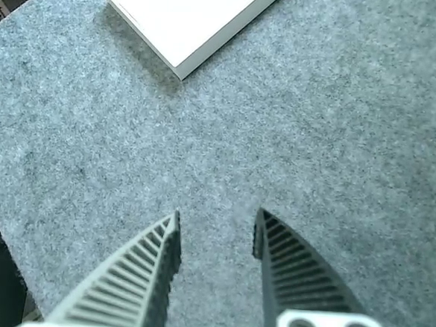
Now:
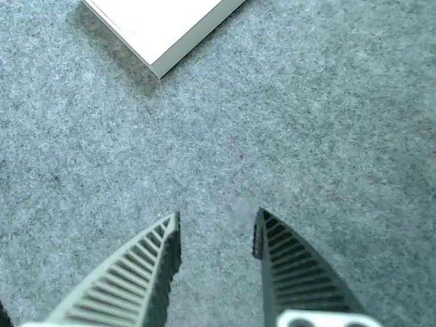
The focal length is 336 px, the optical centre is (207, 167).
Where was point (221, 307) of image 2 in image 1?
[234, 296]
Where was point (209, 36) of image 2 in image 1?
[230, 41]
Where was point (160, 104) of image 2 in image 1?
[182, 104]
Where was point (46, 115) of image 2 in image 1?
[73, 111]
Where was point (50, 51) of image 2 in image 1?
[77, 49]
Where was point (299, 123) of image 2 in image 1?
[312, 127]
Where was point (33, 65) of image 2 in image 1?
[60, 62]
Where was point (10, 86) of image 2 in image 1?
[38, 81]
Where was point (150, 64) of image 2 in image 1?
[174, 66]
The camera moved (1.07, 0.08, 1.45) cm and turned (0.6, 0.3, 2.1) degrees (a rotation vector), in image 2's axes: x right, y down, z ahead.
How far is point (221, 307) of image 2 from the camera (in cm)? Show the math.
In image 1: (234, 296)
Lens distortion: small
Without the rotation = (234, 296) rotated by (-0.6, -0.3, -2.1) degrees = (237, 299)
Shift in x = 237 - 221 = 16 px
Pixels from centre = 237 - 207 = 30 px
Depth = (focal length * move right - pixels from centre * move ahead) / shift = (336 * 1.07 - 30 * 1.45) / 16 = (359.52 - 43.5) / 16 = 316.02 / 16 = 19.8 cm
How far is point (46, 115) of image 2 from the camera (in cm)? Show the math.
In image 1: (73, 111)
Lens distortion: small
Without the rotation = (73, 111) rotated by (-0.6, -0.3, -2.1) degrees = (69, 119)
Shift in x = 69 - 46 = 23 px
Pixels from centre = 69 - 207 = -138 px
Depth = (focal length * move right - pixels from centre * move ahead) / shift = (336 * 1.07 - (-138) * 1.45) / 23 = (359.52 - (-200.1)) / 23 = 559.62 / 23 = 24.3 cm
